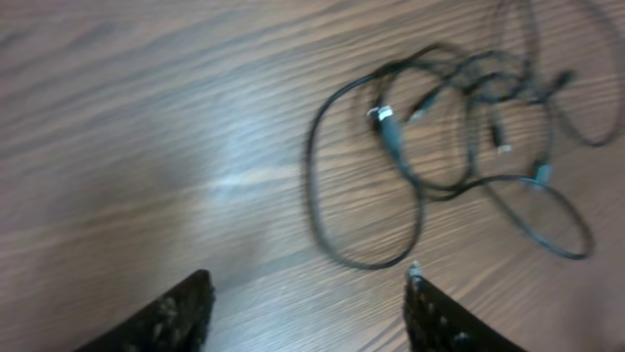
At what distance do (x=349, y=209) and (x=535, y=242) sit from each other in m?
0.24

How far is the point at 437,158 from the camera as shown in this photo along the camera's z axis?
11.95 inches

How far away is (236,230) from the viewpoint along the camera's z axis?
9.31 inches

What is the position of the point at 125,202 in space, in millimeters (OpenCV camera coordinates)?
(-126, 17, 211)

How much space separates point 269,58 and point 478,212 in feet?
0.82

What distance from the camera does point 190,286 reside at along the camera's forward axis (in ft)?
0.26

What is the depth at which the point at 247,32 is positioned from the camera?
0.790ft

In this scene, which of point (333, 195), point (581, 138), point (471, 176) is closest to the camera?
point (333, 195)

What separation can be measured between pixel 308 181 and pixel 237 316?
115 millimetres

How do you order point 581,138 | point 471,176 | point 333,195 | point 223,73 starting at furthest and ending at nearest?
point 581,138 > point 471,176 > point 333,195 > point 223,73

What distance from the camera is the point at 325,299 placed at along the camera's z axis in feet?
0.86

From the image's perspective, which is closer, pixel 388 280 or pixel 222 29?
pixel 222 29

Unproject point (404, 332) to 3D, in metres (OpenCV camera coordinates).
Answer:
(0.084, 0.143, 0.289)

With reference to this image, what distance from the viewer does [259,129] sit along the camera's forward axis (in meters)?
0.24

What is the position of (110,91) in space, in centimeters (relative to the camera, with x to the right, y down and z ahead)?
(-13.4, -5.7, 20.8)

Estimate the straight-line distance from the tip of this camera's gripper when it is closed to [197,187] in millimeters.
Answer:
157

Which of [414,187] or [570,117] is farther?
[570,117]

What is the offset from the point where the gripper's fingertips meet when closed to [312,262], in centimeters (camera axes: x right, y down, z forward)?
(0.0, 3.6, 16.2)

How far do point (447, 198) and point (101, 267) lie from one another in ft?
0.95

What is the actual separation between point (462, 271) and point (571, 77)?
0.27 meters

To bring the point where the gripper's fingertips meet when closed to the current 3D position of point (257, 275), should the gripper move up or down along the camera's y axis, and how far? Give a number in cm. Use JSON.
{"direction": "down", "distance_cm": 4.1}

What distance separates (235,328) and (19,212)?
0.518 feet

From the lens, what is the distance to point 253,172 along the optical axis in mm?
241

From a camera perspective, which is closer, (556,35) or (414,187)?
(414,187)

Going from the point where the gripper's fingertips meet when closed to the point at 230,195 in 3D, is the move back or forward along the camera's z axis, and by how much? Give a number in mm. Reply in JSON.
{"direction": "forward", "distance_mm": 140}

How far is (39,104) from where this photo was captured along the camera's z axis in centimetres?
19.5

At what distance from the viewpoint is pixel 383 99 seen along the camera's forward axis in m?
0.28
